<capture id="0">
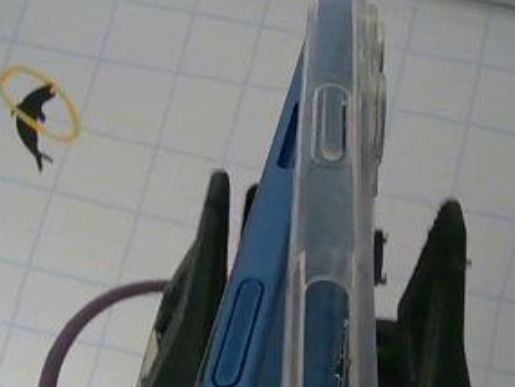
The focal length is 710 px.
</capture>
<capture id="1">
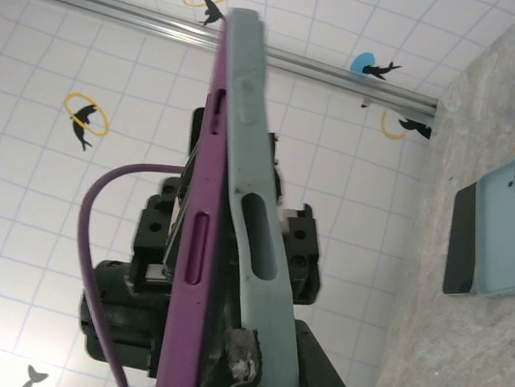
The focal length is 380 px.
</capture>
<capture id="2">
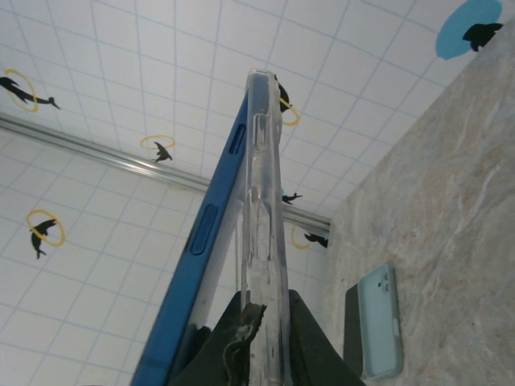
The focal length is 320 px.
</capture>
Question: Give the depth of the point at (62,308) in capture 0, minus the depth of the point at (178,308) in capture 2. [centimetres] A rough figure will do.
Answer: 66

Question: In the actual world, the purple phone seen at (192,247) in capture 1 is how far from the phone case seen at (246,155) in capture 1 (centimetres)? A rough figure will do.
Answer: 3

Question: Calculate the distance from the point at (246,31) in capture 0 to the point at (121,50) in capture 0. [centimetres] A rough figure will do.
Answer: 14

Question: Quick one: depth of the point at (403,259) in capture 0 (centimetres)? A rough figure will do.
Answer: 72

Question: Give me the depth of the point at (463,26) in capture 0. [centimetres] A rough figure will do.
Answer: 78

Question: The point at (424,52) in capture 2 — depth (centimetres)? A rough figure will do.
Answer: 46

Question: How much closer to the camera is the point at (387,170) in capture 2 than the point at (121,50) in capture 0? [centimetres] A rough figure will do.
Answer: 22

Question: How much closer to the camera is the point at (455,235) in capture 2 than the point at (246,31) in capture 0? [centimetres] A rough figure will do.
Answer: 45

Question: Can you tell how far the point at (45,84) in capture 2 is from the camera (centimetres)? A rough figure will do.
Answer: 71

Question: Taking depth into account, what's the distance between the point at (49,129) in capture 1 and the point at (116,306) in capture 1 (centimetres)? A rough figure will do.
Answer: 62

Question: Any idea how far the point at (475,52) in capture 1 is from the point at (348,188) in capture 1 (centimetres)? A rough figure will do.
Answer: 32

